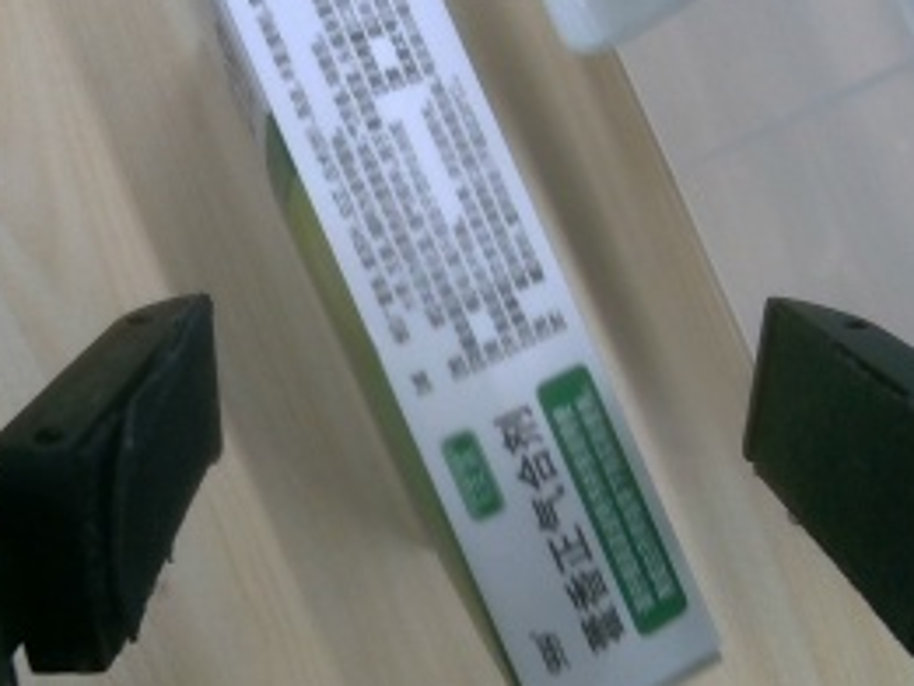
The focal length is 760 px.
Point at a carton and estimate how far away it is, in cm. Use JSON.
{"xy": [439, 271], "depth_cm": 9.4}
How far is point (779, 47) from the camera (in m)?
0.217
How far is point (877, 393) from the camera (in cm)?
7.8
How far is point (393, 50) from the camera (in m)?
0.094
